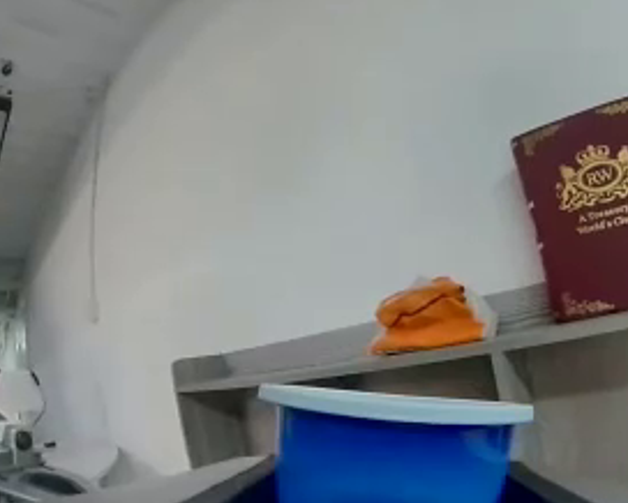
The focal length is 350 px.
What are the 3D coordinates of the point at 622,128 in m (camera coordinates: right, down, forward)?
(0.308, -0.144, 0.269)

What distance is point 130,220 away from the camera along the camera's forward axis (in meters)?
1.29

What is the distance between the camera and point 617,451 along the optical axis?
0.878ft

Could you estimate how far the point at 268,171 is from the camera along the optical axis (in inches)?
29.65

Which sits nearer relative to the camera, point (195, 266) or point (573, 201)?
point (573, 201)

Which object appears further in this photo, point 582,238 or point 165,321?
point 165,321

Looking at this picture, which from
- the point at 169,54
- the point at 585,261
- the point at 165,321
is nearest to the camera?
the point at 585,261

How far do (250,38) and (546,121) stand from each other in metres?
0.81

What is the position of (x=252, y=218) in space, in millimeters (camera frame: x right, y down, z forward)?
(-132, -72, 770)

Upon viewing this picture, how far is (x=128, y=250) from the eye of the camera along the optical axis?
50.01 inches

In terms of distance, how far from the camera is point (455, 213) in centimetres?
46.2

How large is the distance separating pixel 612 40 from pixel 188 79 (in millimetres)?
1158

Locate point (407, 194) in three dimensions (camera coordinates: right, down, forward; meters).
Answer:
(0.140, -0.089, 0.520)

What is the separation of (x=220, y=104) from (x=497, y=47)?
720mm

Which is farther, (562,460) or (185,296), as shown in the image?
(185,296)

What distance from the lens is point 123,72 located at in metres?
1.74

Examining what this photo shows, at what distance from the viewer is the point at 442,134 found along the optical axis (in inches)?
19.44

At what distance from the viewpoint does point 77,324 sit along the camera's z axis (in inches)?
69.87

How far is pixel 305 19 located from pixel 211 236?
554 millimetres

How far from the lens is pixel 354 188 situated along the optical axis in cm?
59.2

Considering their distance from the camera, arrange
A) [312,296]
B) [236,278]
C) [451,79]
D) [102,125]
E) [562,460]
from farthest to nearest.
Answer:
[102,125] → [236,278] → [312,296] → [451,79] → [562,460]

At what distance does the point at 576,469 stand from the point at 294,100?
81.9 cm

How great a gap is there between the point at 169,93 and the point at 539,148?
124.6 cm
